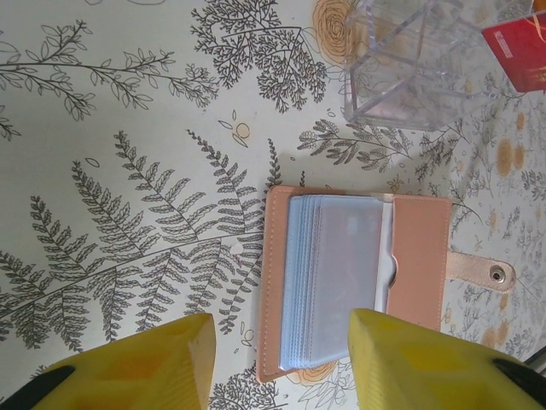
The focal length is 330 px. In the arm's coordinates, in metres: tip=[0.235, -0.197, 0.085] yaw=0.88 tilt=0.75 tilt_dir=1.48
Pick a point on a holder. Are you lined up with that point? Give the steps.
Holder: at (358, 282)
Spot straight below the gripper: (184, 275)
Gap right in the image ≈ 0.103 m
Gap up in the image ≈ -0.019 m
Image right, in the arm's axes = (cos(yaw), sin(yaw)) = (cos(0.88), sin(0.88)) = (0.637, 0.771)
Image up, in the arm's axes = (-sin(yaw), cos(yaw)) = (-0.771, 0.637)
Move = gap right × image right + gap up × image up = 0.103 × (0.637, 0.771) + (-0.019) × (-0.771, 0.637) = (0.080, 0.067) m
New position = tip + move = (0.235, -0.197) + (0.080, 0.067) = (0.315, -0.130) m
Length of the move = √(0.080² + 0.067²) = 0.104 m
Lined up (within 0.02 m)? 0.104 ≥ 0.02, so no
